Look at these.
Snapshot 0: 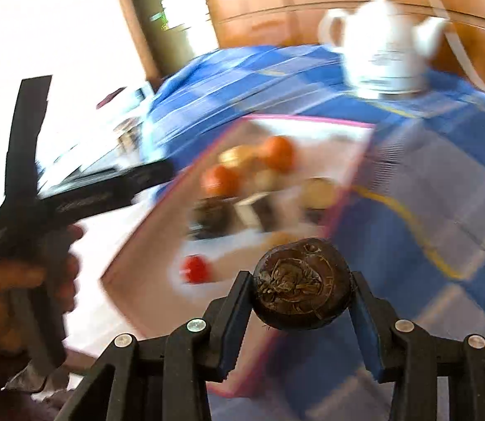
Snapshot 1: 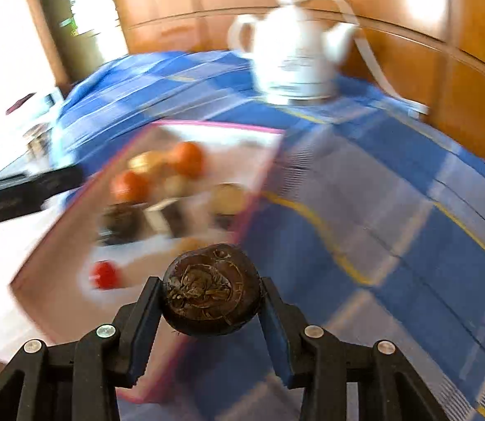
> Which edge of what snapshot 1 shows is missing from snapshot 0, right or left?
right
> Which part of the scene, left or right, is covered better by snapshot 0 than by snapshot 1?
left
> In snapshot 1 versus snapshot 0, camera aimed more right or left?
right
